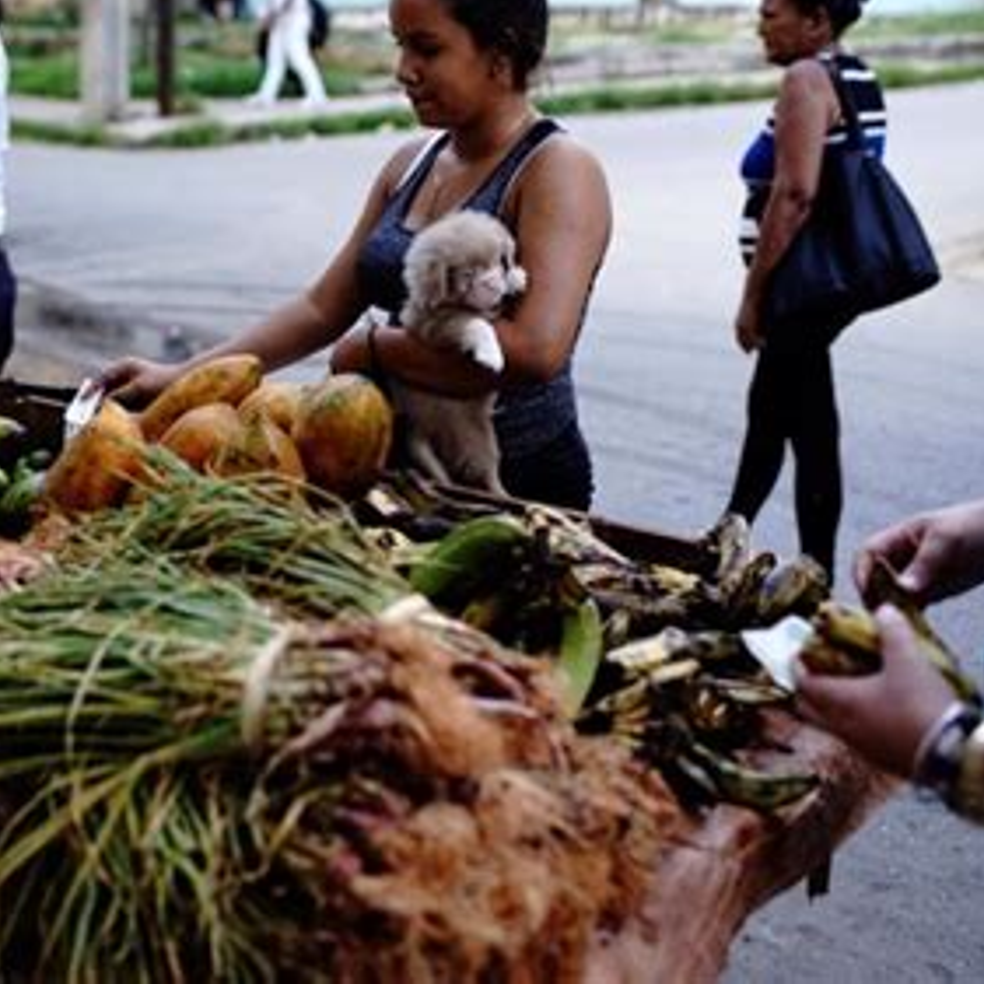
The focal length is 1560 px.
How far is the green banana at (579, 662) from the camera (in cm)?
208.2
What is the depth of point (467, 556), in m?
2.17
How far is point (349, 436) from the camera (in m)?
2.59
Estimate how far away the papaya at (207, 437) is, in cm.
255.9
